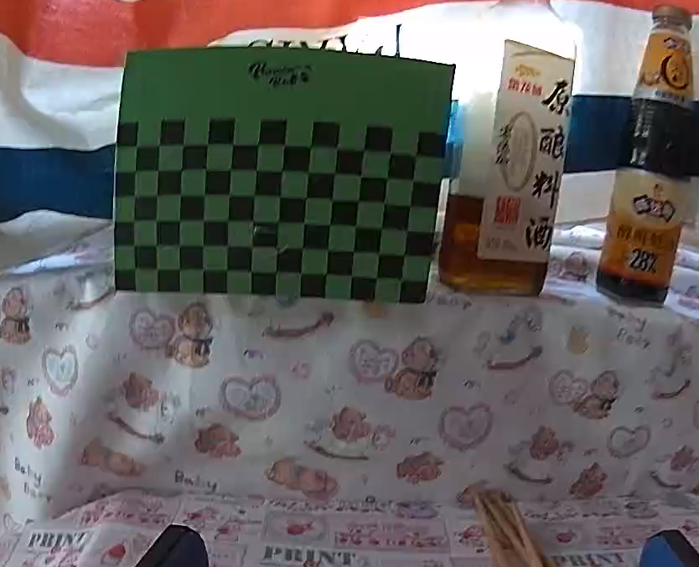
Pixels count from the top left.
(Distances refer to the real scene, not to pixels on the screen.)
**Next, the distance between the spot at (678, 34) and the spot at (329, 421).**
379 mm

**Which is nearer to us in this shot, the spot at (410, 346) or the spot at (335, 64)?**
the spot at (335, 64)

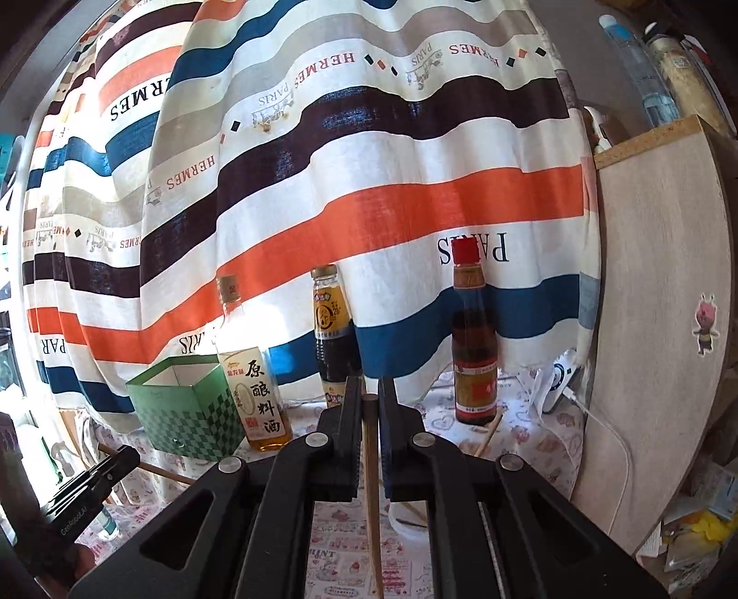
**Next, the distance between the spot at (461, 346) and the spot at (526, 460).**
195 mm

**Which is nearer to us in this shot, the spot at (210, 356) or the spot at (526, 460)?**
the spot at (526, 460)

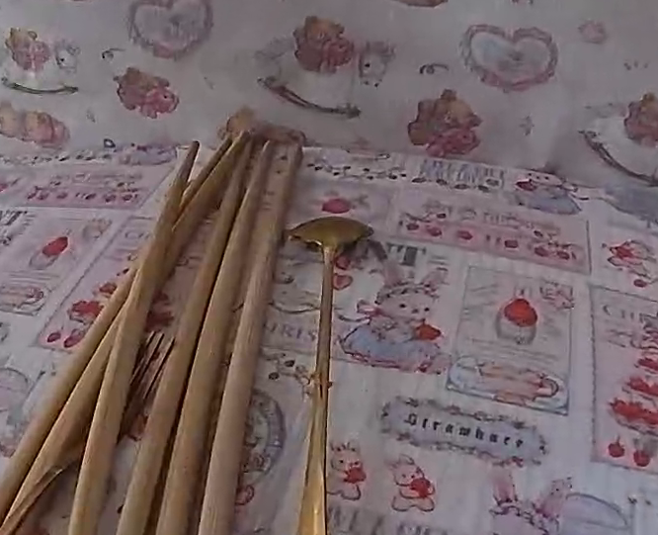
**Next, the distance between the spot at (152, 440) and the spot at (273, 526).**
39 mm

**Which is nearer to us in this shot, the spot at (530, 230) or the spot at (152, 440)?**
the spot at (152, 440)

